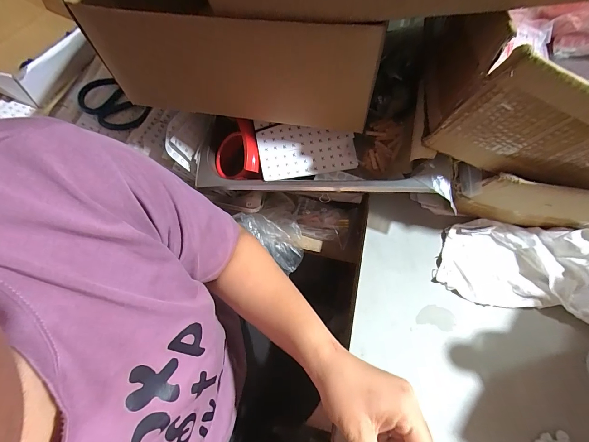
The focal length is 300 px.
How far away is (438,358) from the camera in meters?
0.338

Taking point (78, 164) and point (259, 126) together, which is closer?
point (78, 164)

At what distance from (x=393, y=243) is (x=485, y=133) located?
0.177 m

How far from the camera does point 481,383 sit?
32.6 centimetres

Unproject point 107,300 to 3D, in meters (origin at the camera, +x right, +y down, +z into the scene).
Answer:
(-0.123, 0.053, 0.196)

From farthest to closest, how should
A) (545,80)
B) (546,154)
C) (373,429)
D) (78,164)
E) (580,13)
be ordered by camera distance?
1. (580,13)
2. (546,154)
3. (373,429)
4. (545,80)
5. (78,164)

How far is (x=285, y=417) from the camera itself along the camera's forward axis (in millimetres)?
503

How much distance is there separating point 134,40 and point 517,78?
1.133ft

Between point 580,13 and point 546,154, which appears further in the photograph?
point 580,13

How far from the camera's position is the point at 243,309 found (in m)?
0.351

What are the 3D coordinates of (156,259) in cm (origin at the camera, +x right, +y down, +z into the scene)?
(-11.0, 3.1, 23.6)

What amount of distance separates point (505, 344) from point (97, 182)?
43.6 centimetres

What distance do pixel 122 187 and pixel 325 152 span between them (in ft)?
0.836

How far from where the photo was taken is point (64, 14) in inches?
22.44

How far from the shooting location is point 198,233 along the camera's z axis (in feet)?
0.965

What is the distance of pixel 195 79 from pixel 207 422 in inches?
14.50

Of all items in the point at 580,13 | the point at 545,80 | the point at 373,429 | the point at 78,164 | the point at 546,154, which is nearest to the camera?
the point at 78,164

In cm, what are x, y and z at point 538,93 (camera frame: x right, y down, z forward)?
(18.8, -9.8, 22.9)

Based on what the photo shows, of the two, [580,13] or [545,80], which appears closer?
[545,80]

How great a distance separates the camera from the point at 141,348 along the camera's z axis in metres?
0.231

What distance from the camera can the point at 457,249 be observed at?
15.57 inches

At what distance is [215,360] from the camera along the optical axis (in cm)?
29.9

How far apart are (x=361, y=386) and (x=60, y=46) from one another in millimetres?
708
